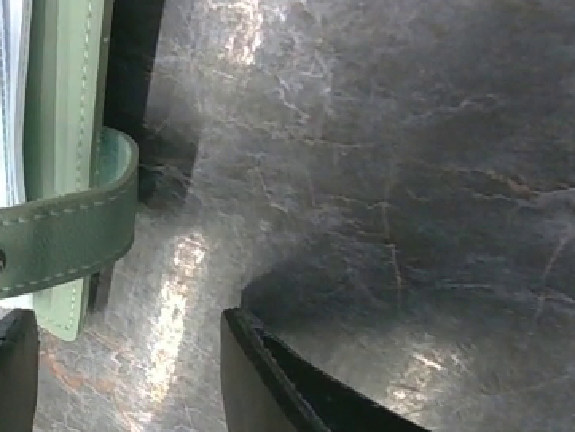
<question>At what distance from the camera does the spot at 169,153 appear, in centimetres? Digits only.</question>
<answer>13.8</answer>
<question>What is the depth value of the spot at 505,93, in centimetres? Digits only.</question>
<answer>11.0</answer>
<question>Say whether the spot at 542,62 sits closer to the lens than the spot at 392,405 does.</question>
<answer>Yes.</answer>
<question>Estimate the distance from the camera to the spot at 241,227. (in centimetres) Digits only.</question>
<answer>14.0</answer>
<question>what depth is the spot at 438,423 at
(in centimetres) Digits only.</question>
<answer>14.5</answer>
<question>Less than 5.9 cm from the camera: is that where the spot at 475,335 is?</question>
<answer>No.</answer>
